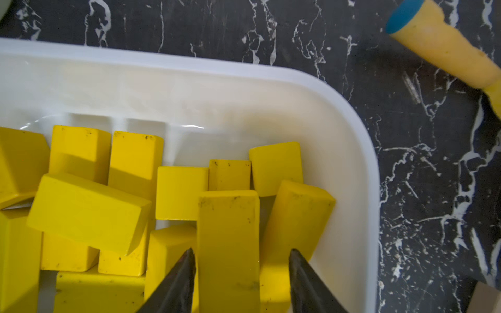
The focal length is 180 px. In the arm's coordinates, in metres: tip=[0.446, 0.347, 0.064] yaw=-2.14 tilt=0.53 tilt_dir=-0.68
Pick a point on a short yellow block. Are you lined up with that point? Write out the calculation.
Short yellow block: at (228, 217)
Where the gripper would land: (244, 258)
Offset right in the picture: about -0.008 m
Offset up in the picture: about 0.023 m
Picture right, in the arm's axes = (cos(yaw), sin(yaw)) = (cos(-2.14), sin(-2.14)) = (-0.539, -0.842)
Picture up, in the arm's axes = (-sin(yaw), cos(yaw)) = (0.842, -0.539)
Move = offset right * picture right + offset up * picture up = -0.008 * (-0.539, -0.842) + 0.023 * (0.842, -0.539) = (0.024, -0.006) m
Target = tip + move = (0.446, 0.347) + (0.024, -0.006) = (0.470, 0.341) m
Distance to move = sqrt(0.024^2 + (-0.006)^2) = 0.025 m
Lined up (within 0.02 m)? 0.025 >= 0.02, so no
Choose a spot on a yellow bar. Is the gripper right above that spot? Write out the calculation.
Yellow bar: at (136, 149)
Where the gripper would land: (244, 258)
Offset right in the picture: about -0.072 m
Offset up in the picture: about 0.057 m
Picture right, in the arm's axes = (cos(yaw), sin(yaw)) = (cos(-2.14), sin(-2.14)) = (-0.539, -0.842)
Picture up, in the arm's axes = (-sin(yaw), cos(yaw)) = (0.842, -0.539)
Move = offset right * picture right + offset up * picture up = -0.072 * (-0.539, -0.842) + 0.057 * (0.842, -0.539) = (0.087, 0.030) m
Target = tip + move = (0.446, 0.347) + (0.087, 0.030) = (0.533, 0.377) m
Distance to move = sqrt(0.087^2 + 0.030^2) = 0.092 m
Lined up (within 0.02 m)? 0.092 >= 0.02, so no
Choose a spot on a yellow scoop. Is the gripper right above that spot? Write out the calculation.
Yellow scoop: at (416, 25)
Where the gripper would land: (244, 258)
Offset right in the picture: about 0.121 m
Offset up in the picture: about 0.141 m
Picture right, in the arm's axes = (cos(yaw), sin(yaw)) = (cos(-2.14), sin(-2.14)) = (-0.539, -0.842)
Picture up, in the arm's axes = (-sin(yaw), cos(yaw)) = (0.842, -0.539)
Move = offset right * picture right + offset up * picture up = 0.121 * (-0.539, -0.842) + 0.141 * (0.842, -0.539) = (0.054, -0.178) m
Target = tip + move = (0.446, 0.347) + (0.054, -0.178) = (0.500, 0.169) m
Distance to move = sqrt(0.054^2 + (-0.178)^2) = 0.186 m
Lined up (within 0.02 m)? 0.186 >= 0.02, so no
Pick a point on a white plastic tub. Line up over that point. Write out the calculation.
White plastic tub: at (220, 108)
Where the gripper would land: (244, 258)
Offset right in the picture: about -0.015 m
Offset up in the picture: about 0.082 m
Picture right, in the arm's axes = (cos(yaw), sin(yaw)) = (cos(-2.14), sin(-2.14)) = (-0.539, -0.842)
Picture up, in the arm's axes = (-sin(yaw), cos(yaw)) = (0.842, -0.539)
Move = offset right * picture right + offset up * picture up = -0.015 * (-0.539, -0.842) + 0.082 * (0.842, -0.539) = (0.077, -0.032) m
Target = tip + move = (0.446, 0.347) + (0.077, -0.032) = (0.523, 0.315) m
Distance to move = sqrt(0.077^2 + (-0.032)^2) = 0.083 m
Lined up already (within 0.02 m)? 0.083 >= 0.02, so no
